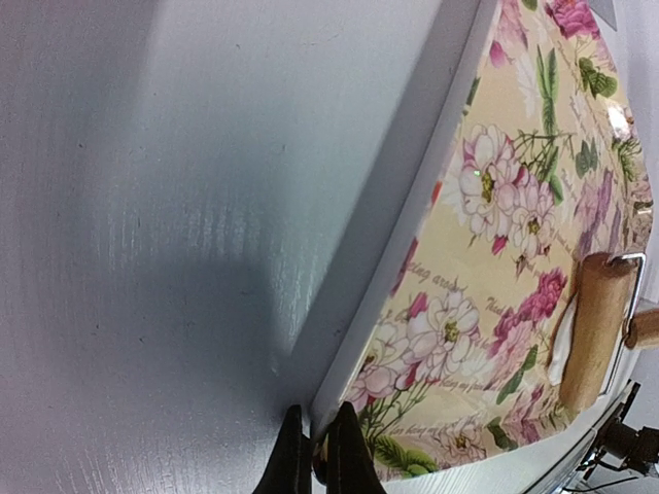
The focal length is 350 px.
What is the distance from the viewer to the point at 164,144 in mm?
64

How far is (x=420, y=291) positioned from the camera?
0.337 ft

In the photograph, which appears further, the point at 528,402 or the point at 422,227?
the point at 528,402

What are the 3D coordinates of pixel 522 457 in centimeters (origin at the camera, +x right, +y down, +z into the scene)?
(17.2, 18.4, 22.5)

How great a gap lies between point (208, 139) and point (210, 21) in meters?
0.026

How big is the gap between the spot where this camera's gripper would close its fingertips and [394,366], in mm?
29

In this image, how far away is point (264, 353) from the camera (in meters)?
0.085

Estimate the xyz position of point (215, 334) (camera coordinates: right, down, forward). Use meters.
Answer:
(-0.025, 0.022, 0.078)

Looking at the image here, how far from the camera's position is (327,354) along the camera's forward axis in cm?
9.4

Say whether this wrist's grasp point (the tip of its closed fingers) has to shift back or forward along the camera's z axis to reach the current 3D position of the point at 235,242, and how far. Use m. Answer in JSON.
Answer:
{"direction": "back", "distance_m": 0.018}

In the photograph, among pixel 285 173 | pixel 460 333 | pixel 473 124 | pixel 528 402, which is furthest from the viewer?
pixel 528 402

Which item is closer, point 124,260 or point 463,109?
point 124,260

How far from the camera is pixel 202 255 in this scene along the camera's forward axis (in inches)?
2.86

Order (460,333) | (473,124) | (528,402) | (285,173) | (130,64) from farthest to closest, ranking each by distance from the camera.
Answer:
(528,402) > (460,333) > (473,124) > (285,173) > (130,64)

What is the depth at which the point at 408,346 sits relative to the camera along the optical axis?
0.349 ft

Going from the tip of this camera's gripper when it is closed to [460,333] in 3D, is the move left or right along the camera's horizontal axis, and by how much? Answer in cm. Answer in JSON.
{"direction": "right", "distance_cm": 5.1}

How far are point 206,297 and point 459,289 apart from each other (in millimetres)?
81

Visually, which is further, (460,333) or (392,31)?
(460,333)

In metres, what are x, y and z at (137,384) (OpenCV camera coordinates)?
(-0.044, 0.034, 0.071)

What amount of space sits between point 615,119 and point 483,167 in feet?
0.469

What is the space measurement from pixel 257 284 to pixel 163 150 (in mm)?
37

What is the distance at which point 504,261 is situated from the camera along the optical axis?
0.122 m

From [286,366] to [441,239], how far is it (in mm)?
58

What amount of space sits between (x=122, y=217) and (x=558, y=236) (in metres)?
0.173

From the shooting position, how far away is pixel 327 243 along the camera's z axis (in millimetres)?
86

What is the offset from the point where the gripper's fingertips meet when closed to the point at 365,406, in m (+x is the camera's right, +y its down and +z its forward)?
(0.014, 0.002, 0.012)

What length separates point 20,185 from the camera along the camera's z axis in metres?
0.051
